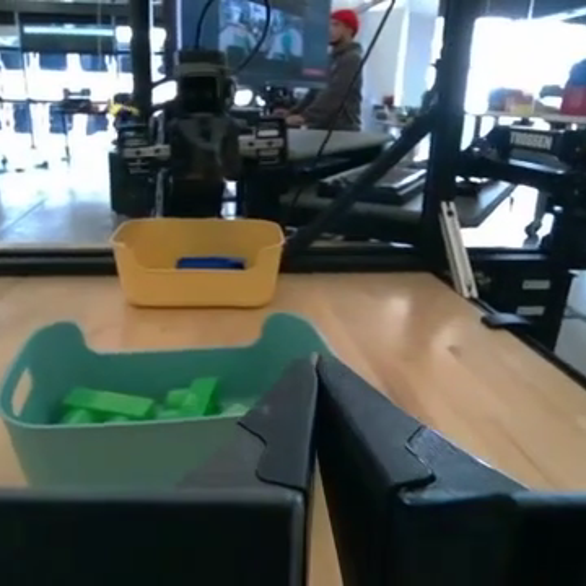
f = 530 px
> Length of the yellow bin (longest side)? In centimetres, please. Return JSON.
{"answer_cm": 18.7}
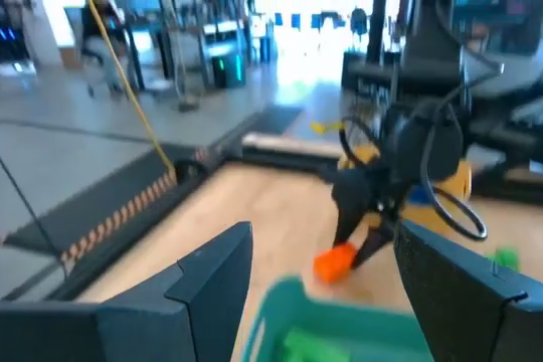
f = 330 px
> Length of the orange block (longest side)? In centimetres, please. Return JSON.
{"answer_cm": 6.0}
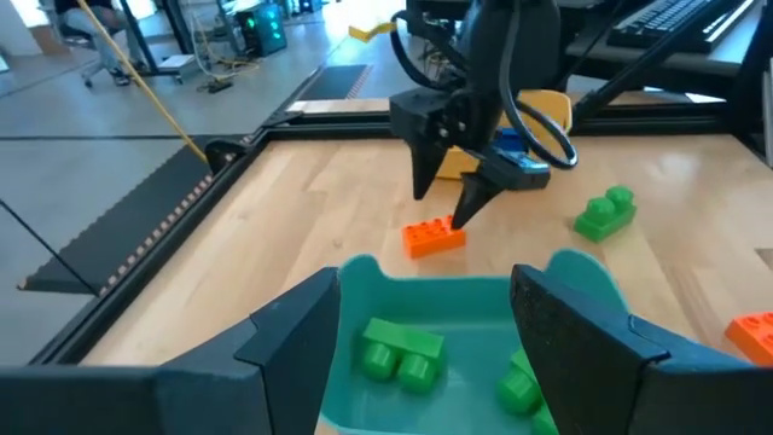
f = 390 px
> Length of the green block @ (608, 215) (longest side)? In centimetres, please. Return JSON.
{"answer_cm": 6.4}
